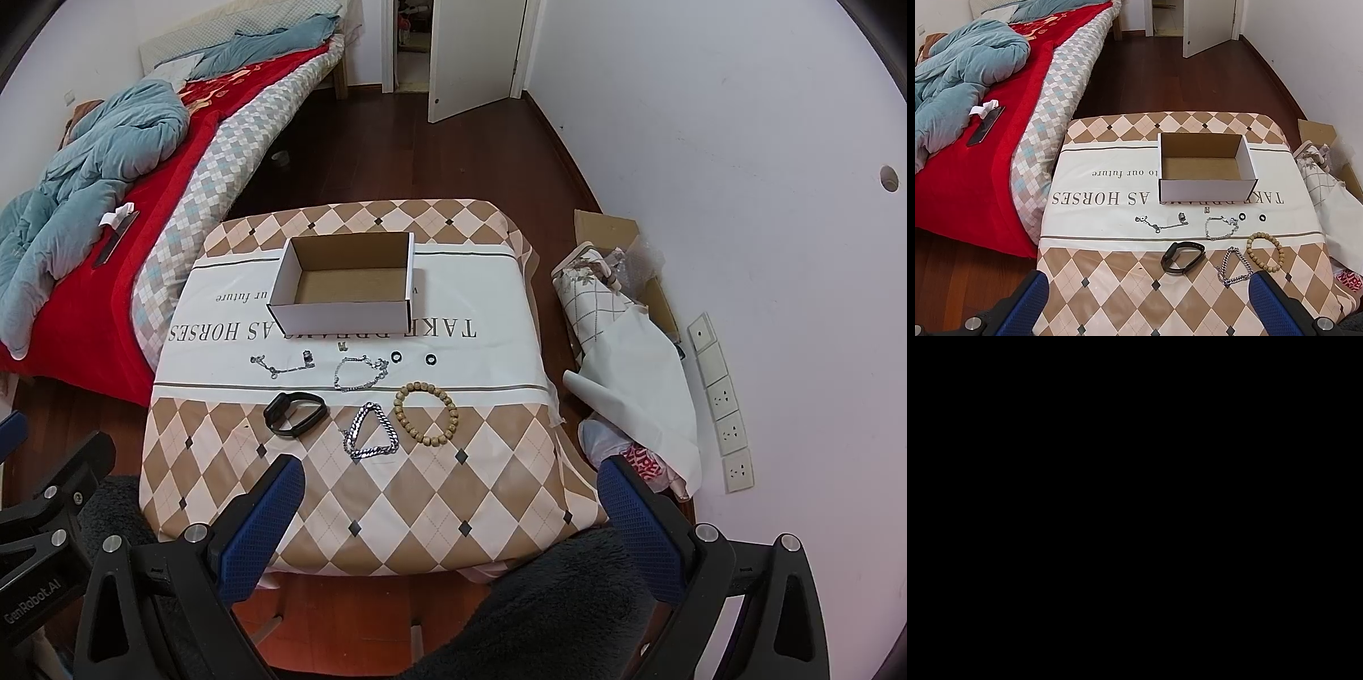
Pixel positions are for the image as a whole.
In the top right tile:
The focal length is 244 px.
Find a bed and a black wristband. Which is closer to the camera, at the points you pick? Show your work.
Bed: pixel (995, 93), depth ≈ 68.5 cm
Black wristband: pixel (1182, 256), depth ≈ 41.5 cm
Compare the depths: 41.5 < 68.5
Answer: black wristband
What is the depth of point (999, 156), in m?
0.500
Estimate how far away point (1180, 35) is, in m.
2.020
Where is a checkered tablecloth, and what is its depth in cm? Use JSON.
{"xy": [1138, 312], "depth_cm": 36.6}
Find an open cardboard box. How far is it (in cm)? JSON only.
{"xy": [1207, 191], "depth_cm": 44.3}
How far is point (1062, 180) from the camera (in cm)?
51.8
